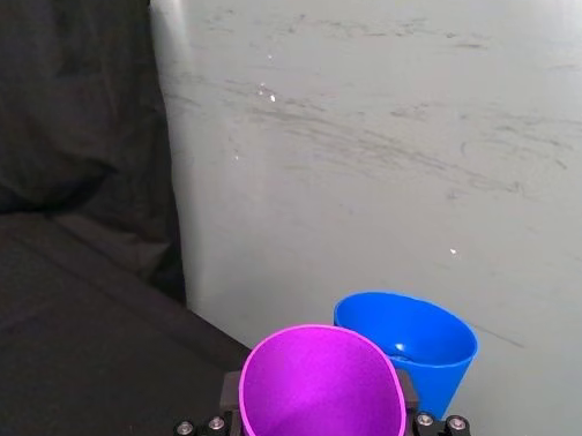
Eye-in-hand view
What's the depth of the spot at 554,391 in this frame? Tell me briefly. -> Close to 527 mm.
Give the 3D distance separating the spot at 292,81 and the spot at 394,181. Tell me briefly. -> Roughly 211 mm in a straight line.
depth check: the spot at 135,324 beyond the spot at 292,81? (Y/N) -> N
